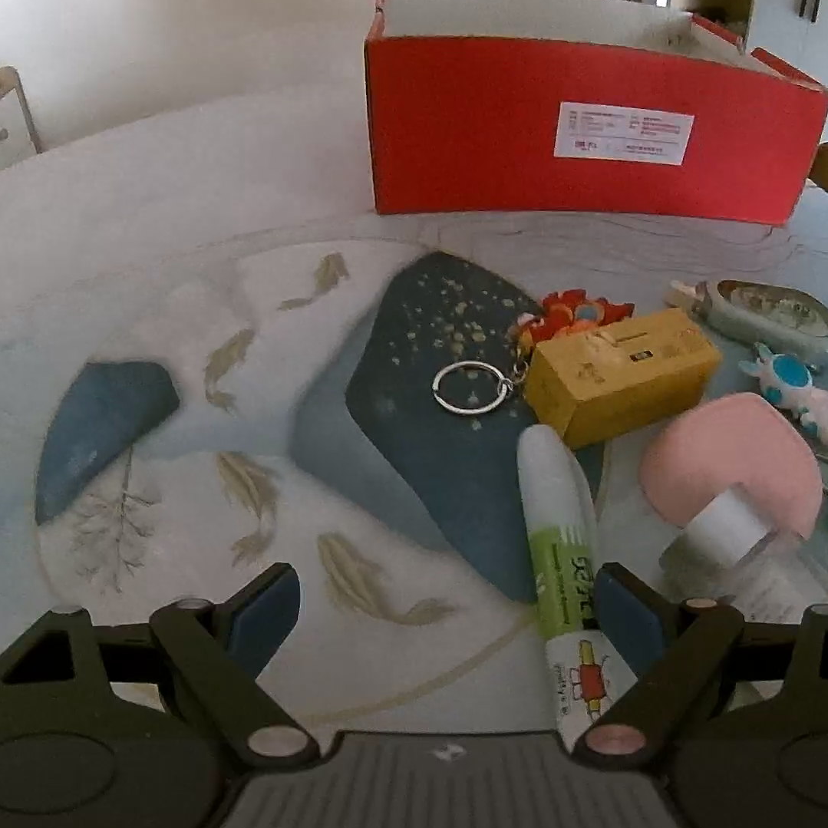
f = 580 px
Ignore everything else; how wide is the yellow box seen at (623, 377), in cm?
4.2 cm
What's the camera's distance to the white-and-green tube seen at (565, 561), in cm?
16.7 cm
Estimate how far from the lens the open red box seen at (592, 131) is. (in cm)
27.8 cm
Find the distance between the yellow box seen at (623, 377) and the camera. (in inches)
7.7 in
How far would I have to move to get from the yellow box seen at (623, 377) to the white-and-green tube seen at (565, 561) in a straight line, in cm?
7.1 cm
